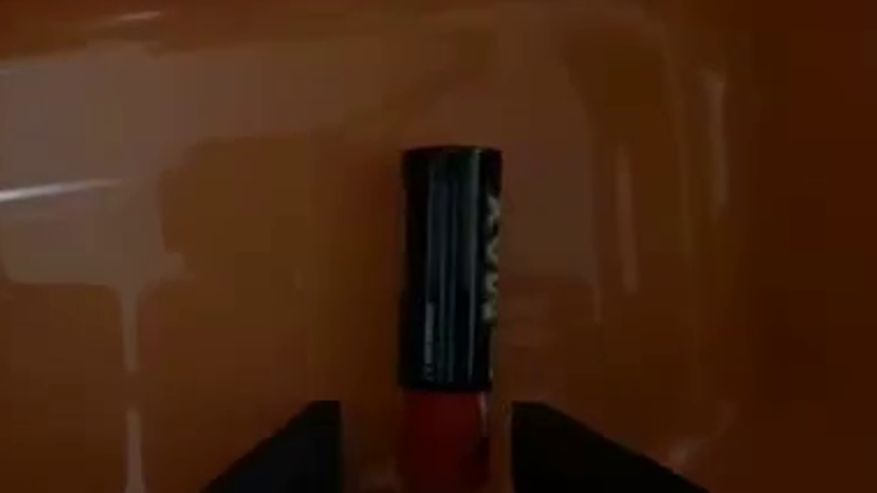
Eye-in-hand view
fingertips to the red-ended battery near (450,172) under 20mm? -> Nope.
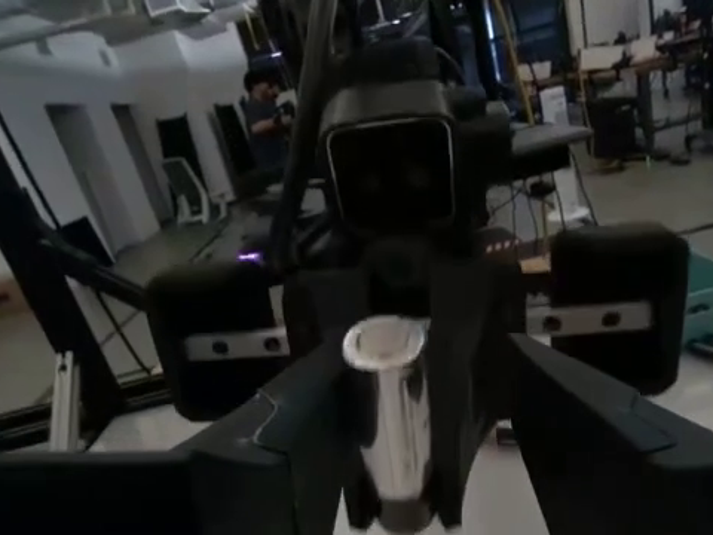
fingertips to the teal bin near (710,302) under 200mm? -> Nope.
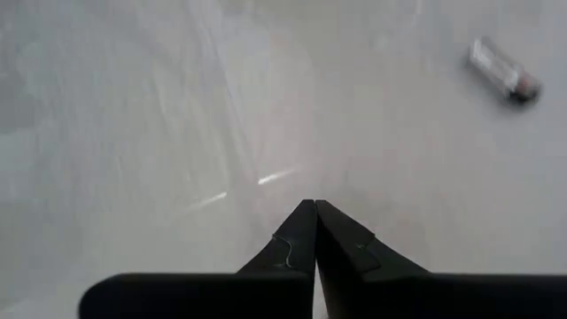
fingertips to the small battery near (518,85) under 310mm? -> Yep.
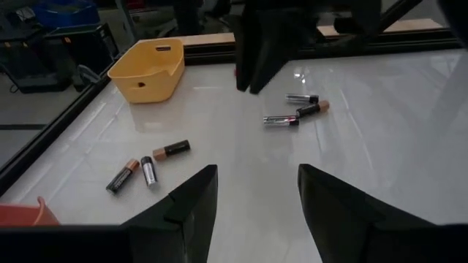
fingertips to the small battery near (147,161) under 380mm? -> Yep.
